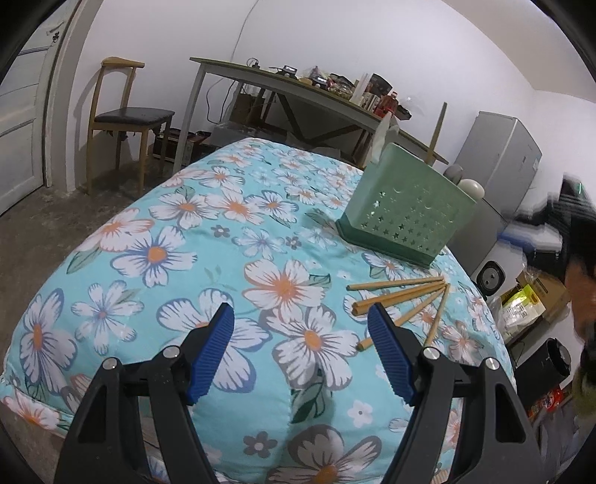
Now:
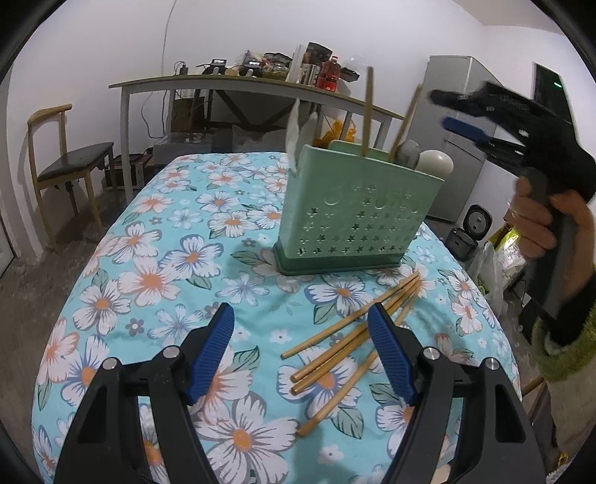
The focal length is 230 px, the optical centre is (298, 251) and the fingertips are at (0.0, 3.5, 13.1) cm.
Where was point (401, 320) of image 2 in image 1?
[430, 301]
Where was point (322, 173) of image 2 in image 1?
[398, 165]
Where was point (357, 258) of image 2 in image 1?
[401, 247]
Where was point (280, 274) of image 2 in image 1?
[343, 239]
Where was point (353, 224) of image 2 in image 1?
[406, 214]
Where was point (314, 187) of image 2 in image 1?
[390, 174]
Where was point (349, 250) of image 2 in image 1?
[397, 237]
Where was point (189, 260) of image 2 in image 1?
[270, 205]
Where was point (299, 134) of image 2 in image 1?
[386, 133]
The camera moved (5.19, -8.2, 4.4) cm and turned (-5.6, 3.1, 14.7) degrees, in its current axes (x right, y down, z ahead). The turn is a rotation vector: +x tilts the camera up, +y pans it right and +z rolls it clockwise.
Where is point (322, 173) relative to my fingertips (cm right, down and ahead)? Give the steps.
Match in image 1: (398, 165)
Lens distortion: too large to triangulate
Estimated depth ~ 18.8 cm
Right of the camera ~ 2.1 cm
Down from the camera ~ -6.7 cm
From the fingertips = (right, down, depth) - fingertips = (2.1, -6.7, 18.8) - (0.0, 3.5, 13.1) = (2.1, -10.2, 5.7) cm
Between the fingers? no
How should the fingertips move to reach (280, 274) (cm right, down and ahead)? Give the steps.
Match in image 1: (343, 239)
Lens distortion: small
With the camera's turn undone = (343, 239) rotated by (5.6, -3.1, -14.7) degrees = (323, 207)
Disparity in y = 207 - 274 = -67 px
Pixels from centre = 207 - 251 = -44 px
Depth = (focal length * move down - pixels from centre * move ahead) / disparity = (230 * (-8.2) - (-44) * 4.4) / (-67) = (-1886 - (-193.6)) / (-67) = -1692.4 / (-67) = 25.3 cm
Right of the camera = (x - centre x) * depth / focal length = (280 - 298) * 25.3 / 230 = -2.0 cm
Down from the camera = (y - centre y) * depth / focal length = (274 - 251) * 25.3 / 230 = 2.5 cm
From the fingertips = (right, down, depth) - fingertips = (-2.0, 2.5, 25.3) - (0.0, 3.5, 13.1) = (-2.0, -1.0, 12.2) cm
Between the fingers? no
